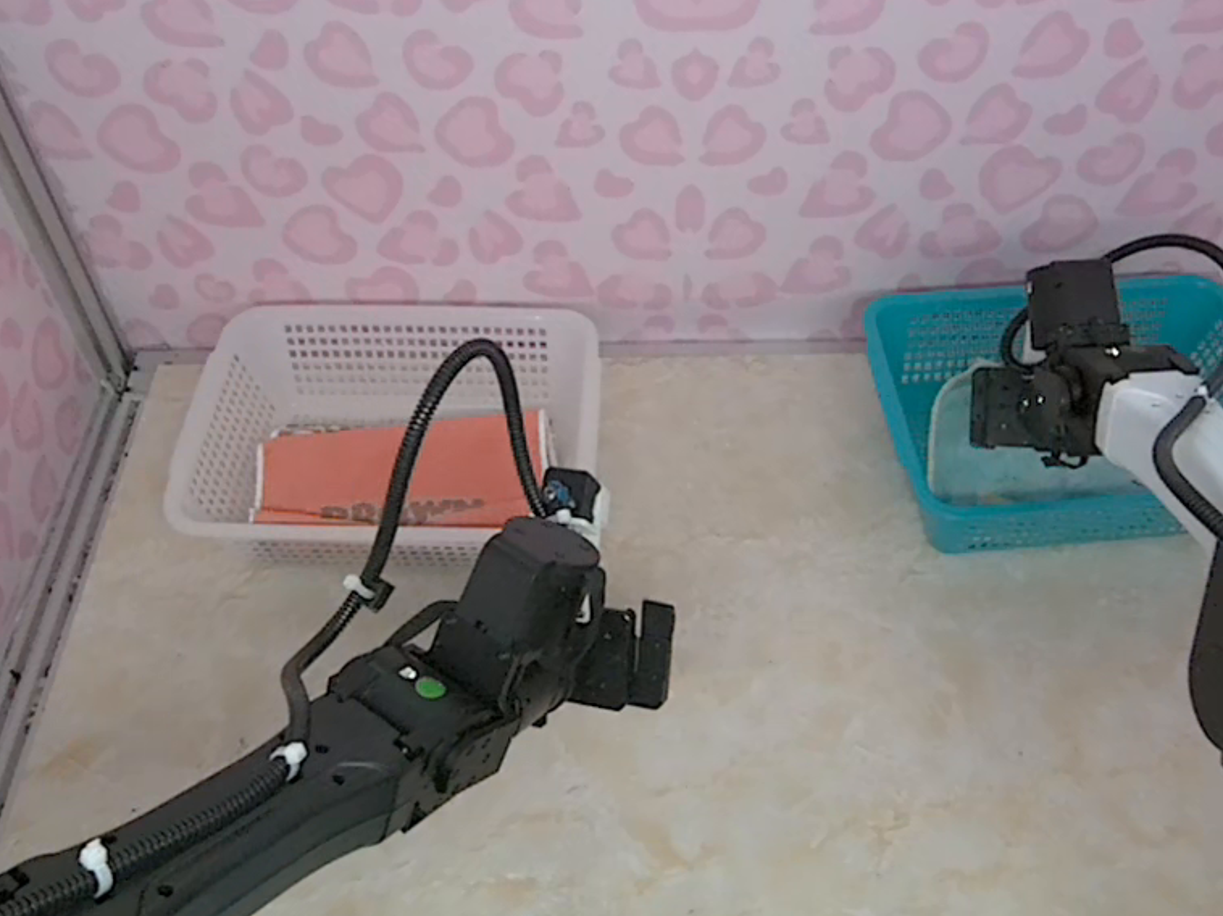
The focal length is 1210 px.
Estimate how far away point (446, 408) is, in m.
0.628
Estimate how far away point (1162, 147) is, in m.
1.096
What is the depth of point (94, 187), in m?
1.112
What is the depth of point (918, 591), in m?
1.055
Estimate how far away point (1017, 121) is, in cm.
107.1
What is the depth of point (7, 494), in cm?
108.9
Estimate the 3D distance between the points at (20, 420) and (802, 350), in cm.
75.3
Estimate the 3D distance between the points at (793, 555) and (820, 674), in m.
0.116
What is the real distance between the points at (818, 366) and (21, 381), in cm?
76.3
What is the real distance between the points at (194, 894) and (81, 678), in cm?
60.8
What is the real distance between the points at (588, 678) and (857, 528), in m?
0.425
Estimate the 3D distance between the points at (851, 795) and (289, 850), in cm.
52.5
